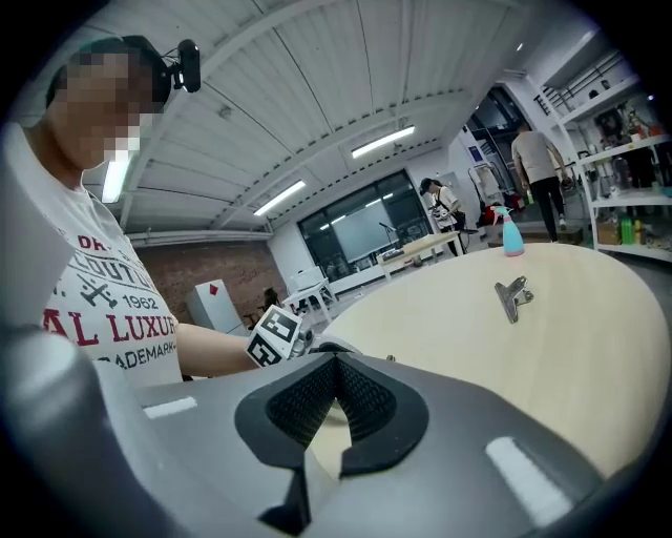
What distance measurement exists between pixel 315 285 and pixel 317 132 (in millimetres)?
2173

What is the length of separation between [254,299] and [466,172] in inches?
224.22

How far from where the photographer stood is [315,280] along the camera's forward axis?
2.273 meters

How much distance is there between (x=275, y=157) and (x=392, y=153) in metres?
2.667

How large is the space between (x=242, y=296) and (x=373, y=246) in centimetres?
329.4

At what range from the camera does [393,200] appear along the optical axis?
3.704 metres

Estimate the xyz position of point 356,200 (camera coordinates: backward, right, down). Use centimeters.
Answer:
(-385.2, 49.3, -176.5)

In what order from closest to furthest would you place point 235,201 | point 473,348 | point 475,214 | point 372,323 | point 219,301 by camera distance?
point 473,348 → point 372,323 → point 219,301 → point 235,201 → point 475,214

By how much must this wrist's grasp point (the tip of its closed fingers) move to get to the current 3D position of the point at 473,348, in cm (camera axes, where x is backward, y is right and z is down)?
(-11.7, 26.1, 9.5)

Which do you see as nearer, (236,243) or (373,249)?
(236,243)

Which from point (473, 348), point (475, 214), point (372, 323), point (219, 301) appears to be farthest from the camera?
point (475, 214)

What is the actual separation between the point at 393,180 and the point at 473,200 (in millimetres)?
2020

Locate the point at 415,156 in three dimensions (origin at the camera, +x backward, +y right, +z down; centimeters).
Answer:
(-308.4, 185.8, -269.3)

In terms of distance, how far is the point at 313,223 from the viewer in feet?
13.641

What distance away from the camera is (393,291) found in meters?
0.722

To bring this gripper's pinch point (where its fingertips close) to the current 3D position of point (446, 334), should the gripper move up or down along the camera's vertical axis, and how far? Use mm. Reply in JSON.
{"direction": "down", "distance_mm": 95}

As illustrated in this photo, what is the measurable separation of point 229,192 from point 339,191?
2.552m

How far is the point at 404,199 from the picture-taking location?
364.2cm

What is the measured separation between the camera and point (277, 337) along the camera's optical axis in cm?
21.9

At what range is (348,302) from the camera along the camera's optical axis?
3280 mm

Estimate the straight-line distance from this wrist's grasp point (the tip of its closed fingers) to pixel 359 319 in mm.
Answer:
524

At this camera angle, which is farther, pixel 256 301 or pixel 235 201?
pixel 256 301

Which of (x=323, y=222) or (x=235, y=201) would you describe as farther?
(x=323, y=222)

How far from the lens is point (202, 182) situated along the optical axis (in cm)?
159.3

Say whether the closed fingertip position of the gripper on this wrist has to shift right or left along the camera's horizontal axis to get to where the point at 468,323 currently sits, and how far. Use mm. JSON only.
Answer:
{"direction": "right", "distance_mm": 308}

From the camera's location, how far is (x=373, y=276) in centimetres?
416.2

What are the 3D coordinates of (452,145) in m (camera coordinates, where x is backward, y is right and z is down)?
(-2.715, 2.743, -2.955)
